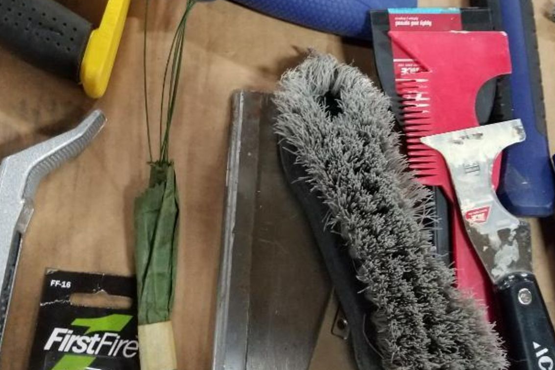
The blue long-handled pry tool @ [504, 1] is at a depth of 55.3 cm.
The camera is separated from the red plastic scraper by 51.1 cm.
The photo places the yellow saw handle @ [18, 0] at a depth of 49.1 cm.
